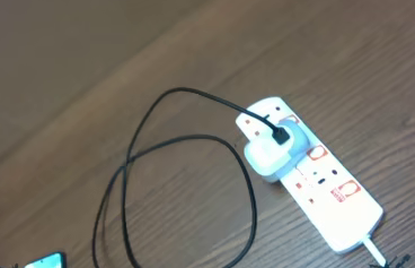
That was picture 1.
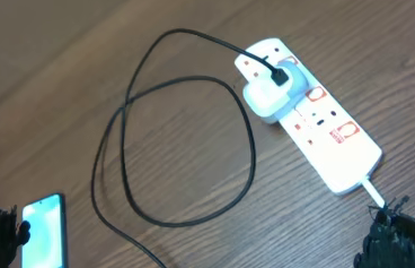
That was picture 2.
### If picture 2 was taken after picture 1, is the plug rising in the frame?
yes

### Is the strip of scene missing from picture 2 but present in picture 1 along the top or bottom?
top

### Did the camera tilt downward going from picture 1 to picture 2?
yes

